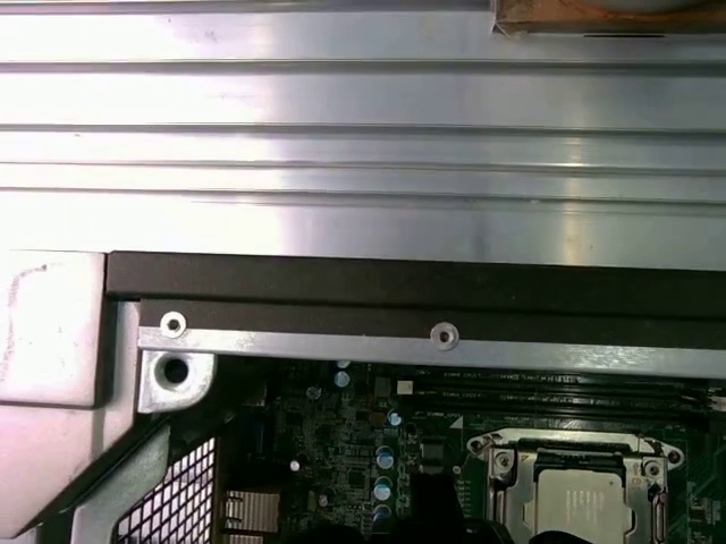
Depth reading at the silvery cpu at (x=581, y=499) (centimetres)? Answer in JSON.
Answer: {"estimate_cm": 20.7}
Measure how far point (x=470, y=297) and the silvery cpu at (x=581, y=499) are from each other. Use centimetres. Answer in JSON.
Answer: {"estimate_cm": 18.2}
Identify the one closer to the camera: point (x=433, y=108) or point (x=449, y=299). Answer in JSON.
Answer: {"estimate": "point (x=449, y=299)"}
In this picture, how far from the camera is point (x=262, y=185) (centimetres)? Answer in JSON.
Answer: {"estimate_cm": 26.8}
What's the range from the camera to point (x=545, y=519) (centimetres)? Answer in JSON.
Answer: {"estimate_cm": 20.8}
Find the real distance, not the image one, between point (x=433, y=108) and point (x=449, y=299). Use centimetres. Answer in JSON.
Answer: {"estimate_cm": 20.9}
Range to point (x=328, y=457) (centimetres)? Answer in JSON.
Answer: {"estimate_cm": 22.5}
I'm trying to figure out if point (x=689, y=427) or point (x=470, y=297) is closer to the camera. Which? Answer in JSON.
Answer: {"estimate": "point (x=470, y=297)"}
